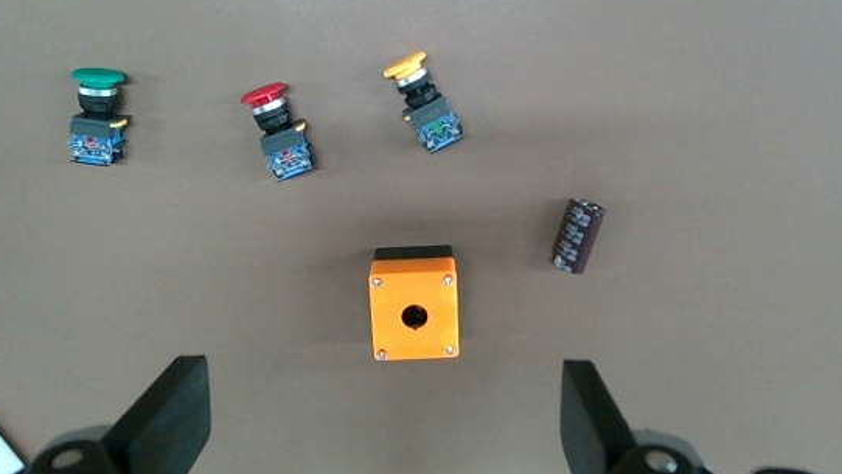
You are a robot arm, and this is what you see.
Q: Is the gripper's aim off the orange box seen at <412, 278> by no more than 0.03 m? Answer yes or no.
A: no
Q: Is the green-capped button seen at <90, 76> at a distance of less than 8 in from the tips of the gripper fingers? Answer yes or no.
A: no
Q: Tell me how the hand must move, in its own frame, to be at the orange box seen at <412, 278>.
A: left by 0.001 m, down by 0.078 m and forward by 0.321 m
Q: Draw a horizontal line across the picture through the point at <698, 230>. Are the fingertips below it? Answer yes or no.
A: yes
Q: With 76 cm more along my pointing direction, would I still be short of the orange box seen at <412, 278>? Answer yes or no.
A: no
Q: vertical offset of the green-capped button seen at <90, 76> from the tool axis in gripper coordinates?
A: up by 0.086 m
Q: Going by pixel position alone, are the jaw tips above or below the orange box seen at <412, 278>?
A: below
